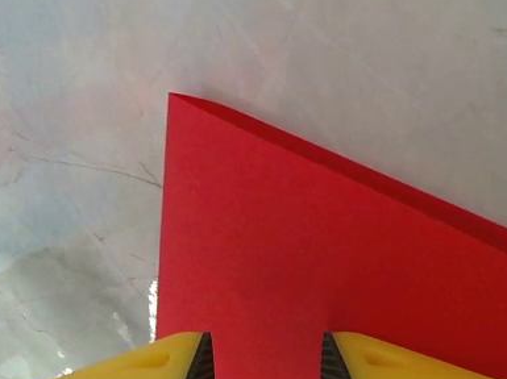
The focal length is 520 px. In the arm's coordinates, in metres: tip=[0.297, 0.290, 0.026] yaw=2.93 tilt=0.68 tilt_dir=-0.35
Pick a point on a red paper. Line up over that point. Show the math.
Red paper: pixel (293, 244)
Spot straight below the gripper: (299, 329)
Gap right in the image ≈ -0.002 m
Gap up in the image ≈ 0.018 m
Image right, in the arm's axes = (cos(yaw), sin(yaw)) = (cos(2.93), sin(2.93)) = (-0.978, 0.210)
Image up, in the arm's axes = (-sin(yaw), cos(yaw)) = (-0.210, -0.978)
Move = gap right × image right + gap up × image up = -0.002 × (-0.978, 0.210) + 0.018 × (-0.210, -0.978) = (-0.002, -0.018) m
New position = tip + move = (0.297, 0.290) + (-0.002, -0.018) = (0.295, 0.272) m
Length of the move = √((-0.002)² + (-0.018)²) = 0.018 m
Lined up to begin with (within 0.02 m)? 0.018 < 0.02, so yes
